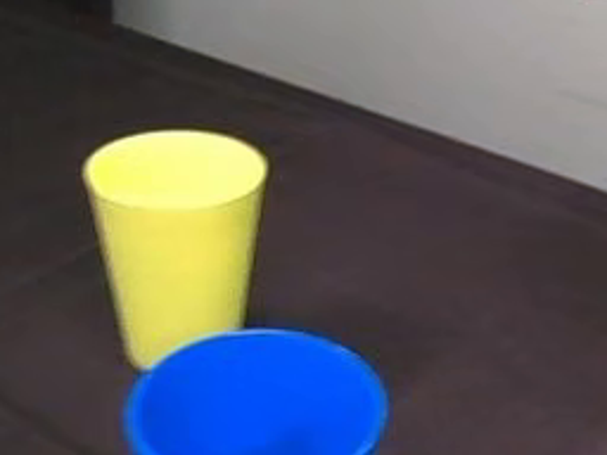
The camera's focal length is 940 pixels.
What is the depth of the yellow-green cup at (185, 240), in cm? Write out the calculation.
Actual span: about 6.0 cm
Endpoints: (102, 260), (258, 223)
Span in the image = sqrt((258 - 102)^2 + (260 - 223)^2) = 160 px
Distance from the camera = focal length * actual span / span in the image = 940 * 6.0 / 160 = 35.2 cm
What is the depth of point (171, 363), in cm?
24.8
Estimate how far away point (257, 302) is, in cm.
42.1
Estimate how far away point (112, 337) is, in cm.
38.7
